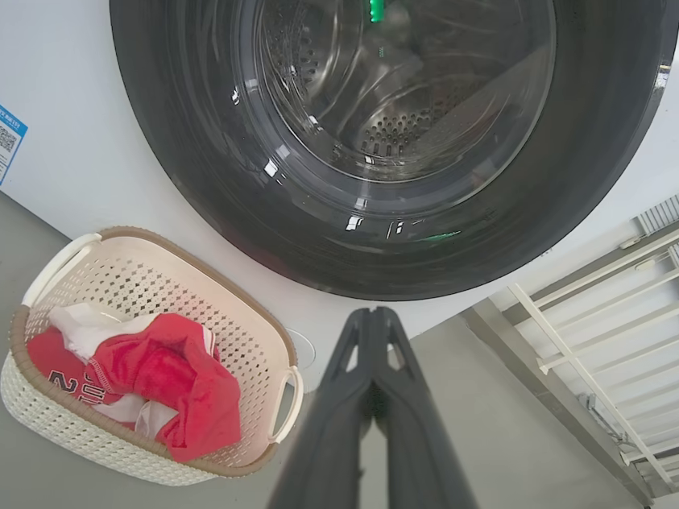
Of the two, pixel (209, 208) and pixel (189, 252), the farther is pixel (189, 252).
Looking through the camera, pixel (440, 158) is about 45.7 cm away.
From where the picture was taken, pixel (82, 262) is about 45.5 cm away.
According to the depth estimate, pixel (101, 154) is 47.4 cm from the camera.
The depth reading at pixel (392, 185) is 48.8 cm.
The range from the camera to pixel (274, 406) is 50.8 cm.
